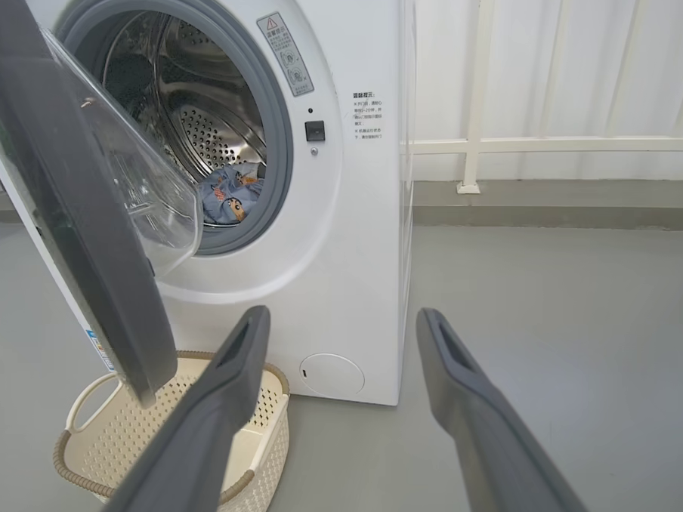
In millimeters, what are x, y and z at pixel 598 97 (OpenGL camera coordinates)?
(736, 456, -1065)

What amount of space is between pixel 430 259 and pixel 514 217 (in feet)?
1.155

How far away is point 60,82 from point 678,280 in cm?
115.9

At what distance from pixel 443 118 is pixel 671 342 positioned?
2.597ft

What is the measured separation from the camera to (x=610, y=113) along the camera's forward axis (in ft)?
3.542

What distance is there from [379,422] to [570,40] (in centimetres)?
110.1

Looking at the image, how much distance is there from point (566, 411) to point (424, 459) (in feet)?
0.802

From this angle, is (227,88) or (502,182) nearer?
(227,88)

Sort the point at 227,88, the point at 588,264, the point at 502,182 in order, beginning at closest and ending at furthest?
the point at 227,88, the point at 588,264, the point at 502,182

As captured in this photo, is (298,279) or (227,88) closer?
(298,279)

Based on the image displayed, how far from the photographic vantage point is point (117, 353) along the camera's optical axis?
8.03 inches

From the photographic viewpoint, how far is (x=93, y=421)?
493mm

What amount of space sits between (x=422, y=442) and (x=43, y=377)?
0.766 m

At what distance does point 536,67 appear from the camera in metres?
1.044

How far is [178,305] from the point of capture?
56.6 centimetres

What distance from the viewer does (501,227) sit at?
117.2cm

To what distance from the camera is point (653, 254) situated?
976 mm

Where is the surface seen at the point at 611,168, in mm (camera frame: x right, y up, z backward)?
(884, 289, -1225)

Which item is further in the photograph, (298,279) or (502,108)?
(502,108)

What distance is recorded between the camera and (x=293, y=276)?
496 mm

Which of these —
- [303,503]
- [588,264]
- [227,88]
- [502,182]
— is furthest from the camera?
[502,182]

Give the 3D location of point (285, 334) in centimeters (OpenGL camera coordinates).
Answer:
(-8.5, -11.8, -55.1)

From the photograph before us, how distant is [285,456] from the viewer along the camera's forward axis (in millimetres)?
503
